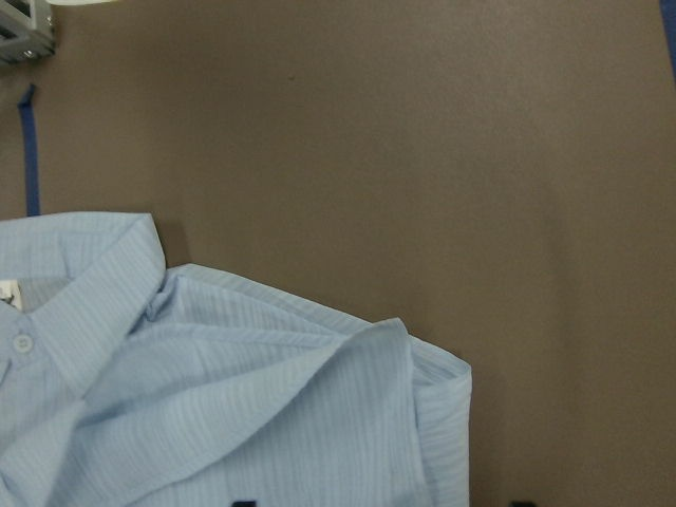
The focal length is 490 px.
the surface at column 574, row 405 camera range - 257 mm
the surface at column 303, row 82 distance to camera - 300 mm
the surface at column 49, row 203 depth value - 324 mm
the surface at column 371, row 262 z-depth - 283 mm
